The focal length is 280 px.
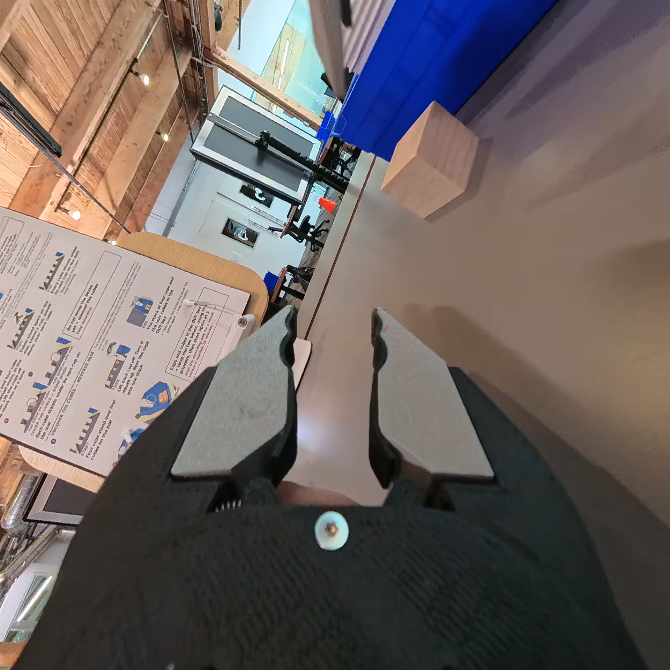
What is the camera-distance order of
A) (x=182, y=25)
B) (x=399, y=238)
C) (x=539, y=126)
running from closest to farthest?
(x=539, y=126)
(x=399, y=238)
(x=182, y=25)

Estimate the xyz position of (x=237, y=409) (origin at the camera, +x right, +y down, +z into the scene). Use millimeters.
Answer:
(-27, 21, 78)

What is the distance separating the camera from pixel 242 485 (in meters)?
0.064

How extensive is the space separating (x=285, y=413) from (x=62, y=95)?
198.85 inches

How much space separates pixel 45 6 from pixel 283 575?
4783 millimetres

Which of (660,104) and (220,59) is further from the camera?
(220,59)

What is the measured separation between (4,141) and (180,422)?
4517 millimetres

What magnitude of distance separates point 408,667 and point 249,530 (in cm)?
2.9

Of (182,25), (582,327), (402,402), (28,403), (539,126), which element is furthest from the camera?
(182,25)

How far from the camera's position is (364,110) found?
301mm

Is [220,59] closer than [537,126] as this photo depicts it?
No

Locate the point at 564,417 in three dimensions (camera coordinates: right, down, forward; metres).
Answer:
(0.086, 0.031, 0.105)

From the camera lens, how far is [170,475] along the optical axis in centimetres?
6.2

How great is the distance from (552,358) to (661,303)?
0.036 m

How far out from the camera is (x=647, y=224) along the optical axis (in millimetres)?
104

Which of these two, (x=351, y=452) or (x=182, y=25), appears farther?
(x=182, y=25)

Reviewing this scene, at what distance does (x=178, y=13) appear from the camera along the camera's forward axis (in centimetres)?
426.1

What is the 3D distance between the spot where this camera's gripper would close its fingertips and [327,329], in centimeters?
26.0

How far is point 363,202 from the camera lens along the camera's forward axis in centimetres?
50.4

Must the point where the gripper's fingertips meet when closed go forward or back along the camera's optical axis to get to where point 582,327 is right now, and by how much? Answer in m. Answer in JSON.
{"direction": "back", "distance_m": 0.042}

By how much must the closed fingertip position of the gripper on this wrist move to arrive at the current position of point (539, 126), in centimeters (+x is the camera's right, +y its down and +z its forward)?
(12.7, -11.5, 2.1)

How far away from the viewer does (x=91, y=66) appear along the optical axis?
326.3cm

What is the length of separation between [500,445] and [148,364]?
42.3cm

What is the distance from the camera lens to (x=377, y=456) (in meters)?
0.075

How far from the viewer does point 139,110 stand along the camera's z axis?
4.443 meters

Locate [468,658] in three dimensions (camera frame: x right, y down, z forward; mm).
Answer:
(18, 43, 37)

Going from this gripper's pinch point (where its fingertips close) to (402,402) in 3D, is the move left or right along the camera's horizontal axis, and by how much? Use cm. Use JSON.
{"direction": "right", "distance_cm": 2.0}
